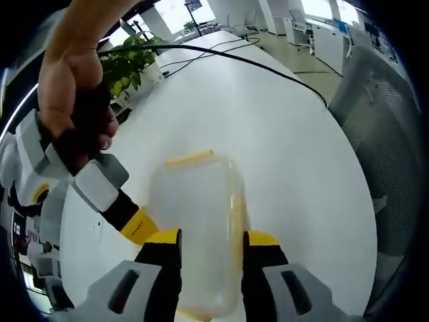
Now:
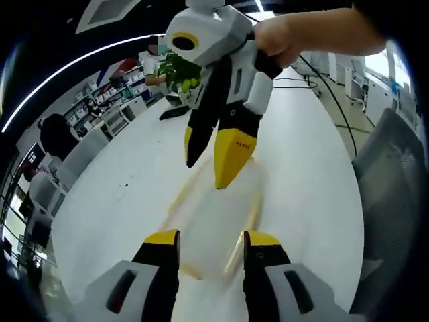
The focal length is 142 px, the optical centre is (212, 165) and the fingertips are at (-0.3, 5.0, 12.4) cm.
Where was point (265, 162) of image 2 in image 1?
[226, 148]
